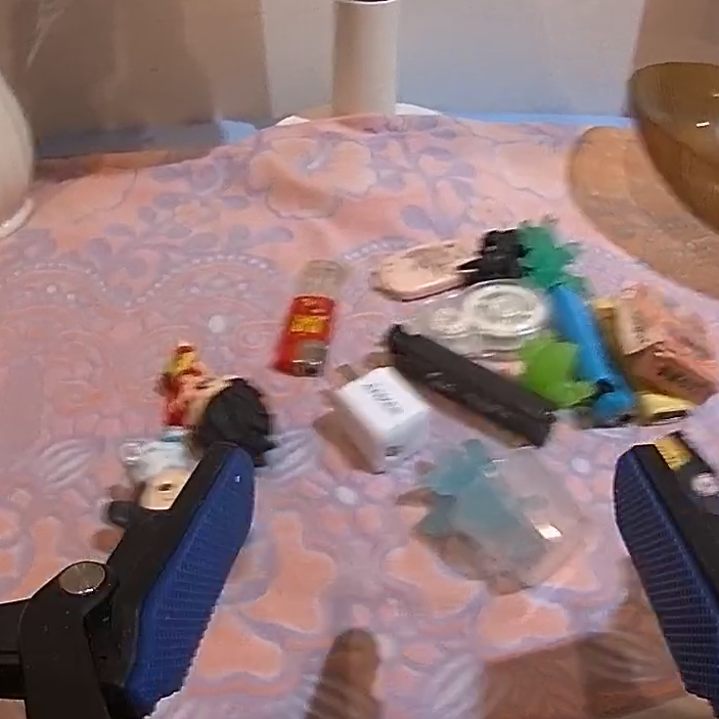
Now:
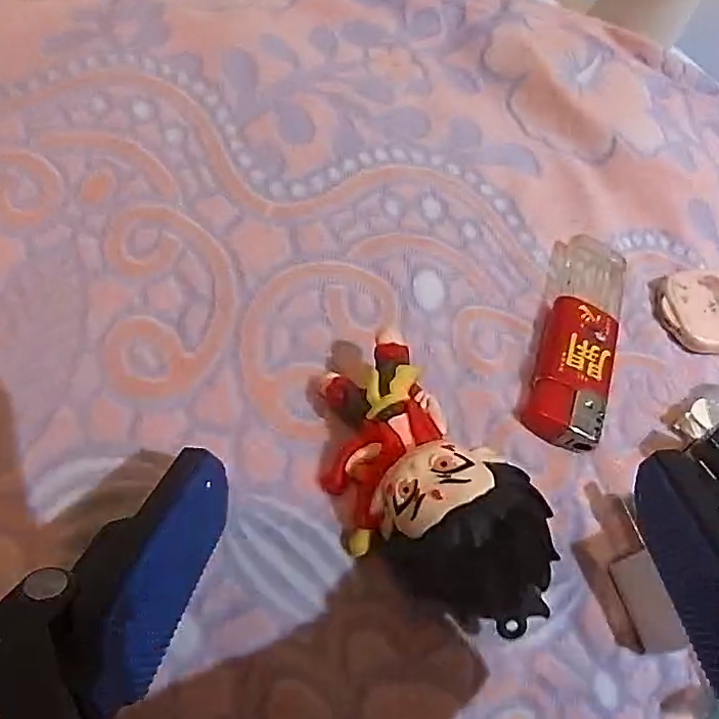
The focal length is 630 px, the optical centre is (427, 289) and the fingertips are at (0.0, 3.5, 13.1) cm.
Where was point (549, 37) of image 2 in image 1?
[288, 149]
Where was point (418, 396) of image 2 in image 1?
[194, 364]
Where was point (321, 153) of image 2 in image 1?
[150, 277]
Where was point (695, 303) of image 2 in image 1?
[400, 270]
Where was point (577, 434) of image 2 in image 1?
[301, 363]
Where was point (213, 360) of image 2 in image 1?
[107, 389]
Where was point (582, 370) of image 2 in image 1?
[303, 331]
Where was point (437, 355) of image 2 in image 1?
[222, 353]
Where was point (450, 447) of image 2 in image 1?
[203, 376]
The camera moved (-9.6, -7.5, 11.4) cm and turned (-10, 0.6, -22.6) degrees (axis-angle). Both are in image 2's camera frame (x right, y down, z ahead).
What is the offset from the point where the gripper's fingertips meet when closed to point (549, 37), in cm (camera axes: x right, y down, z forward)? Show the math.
Match in image 1: (288, 149)
Lens distortion: too large to triangulate
Depth ≈ 27.1 cm
Right of the camera ≈ 5.7 cm
Down from the camera ≈ -11.7 cm
From the fingertips = (right, down, depth) - fingertips = (5.7, -11.7, 27.1) - (0.0, 3.5, 13.1) = (5.7, -15.2, 14.0) cm
Between the fingers? no
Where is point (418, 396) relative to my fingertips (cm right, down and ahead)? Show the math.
Match in image 1: (194, 364)
Lens distortion: small
With the camera's turn undone = (194, 364) rotated by (10, -0.6, 22.6) degrees = (195, 159)
Shift in y = 159 - 396 = -237 px
Pixels from centre = 159 - 289 = -130 px
Depth = (focal length × move down - pixels from centre × move ahead) / shift = (630 × (-7.5) - (-130) × 11.4) / (-237) = (-4725 - (-1482)) / (-237) = -3243 / (-237) = 13.7 cm
Right of the camera = (x - centre x) × depth / focal length = (418 - 427) × 13.7 / 630 = -0.2 cm
Down from the camera = (y - centre y) × depth / focal length = (396 - 289) × 13.7 / 630 = 2.3 cm
From the fingertips = (right, down, depth) - fingertips = (-0.2, 2.3, 13.7) - (0.0, 3.5, 13.1) = (-0.2, -1.2, 0.6) cm
Between the fingers? maybe
